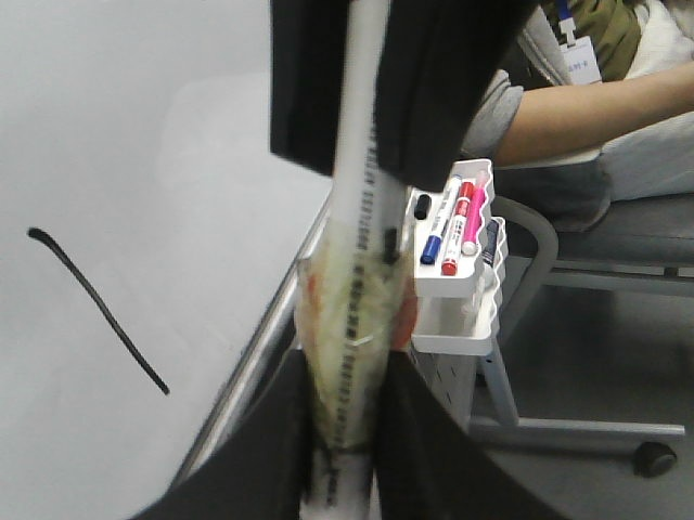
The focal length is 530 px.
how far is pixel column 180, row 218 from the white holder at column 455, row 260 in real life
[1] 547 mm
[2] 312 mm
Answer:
[2] 312 mm
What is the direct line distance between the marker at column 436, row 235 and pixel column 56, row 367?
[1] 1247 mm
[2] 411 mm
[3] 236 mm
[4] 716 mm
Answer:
[2] 411 mm
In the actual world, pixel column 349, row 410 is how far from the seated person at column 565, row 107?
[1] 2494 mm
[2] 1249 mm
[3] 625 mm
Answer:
[3] 625 mm
